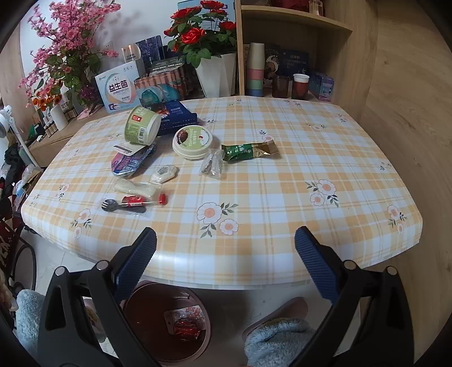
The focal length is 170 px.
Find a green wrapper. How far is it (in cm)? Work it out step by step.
Position in the image: (267, 148)
Edges: (224, 153), (276, 148)
Size in the image = sqrt((276 - 224)**2 + (153 - 148)**2) = 52 px
Actual size ~ 10.5 cm
Distance = focal length * actual size / size in the image = 170 * 10.5 / 52 = 34.3 cm
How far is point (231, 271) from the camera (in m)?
0.207
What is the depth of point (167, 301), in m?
0.517
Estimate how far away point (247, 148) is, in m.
0.337
